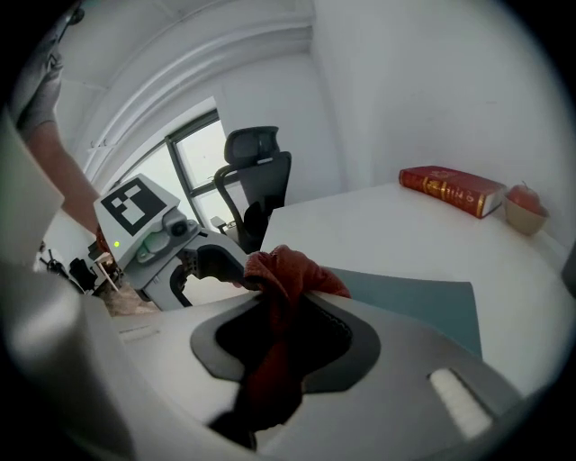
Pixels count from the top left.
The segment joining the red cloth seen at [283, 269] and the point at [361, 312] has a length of 6 cm.
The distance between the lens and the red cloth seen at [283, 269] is 10 cm.
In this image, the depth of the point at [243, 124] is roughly 114 cm.
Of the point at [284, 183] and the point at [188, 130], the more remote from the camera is the point at [188, 130].
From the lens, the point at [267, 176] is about 82 cm away.
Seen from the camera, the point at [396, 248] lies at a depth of 17 cm.
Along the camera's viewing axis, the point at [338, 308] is 7 cm out.
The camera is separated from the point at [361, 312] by 6 cm.
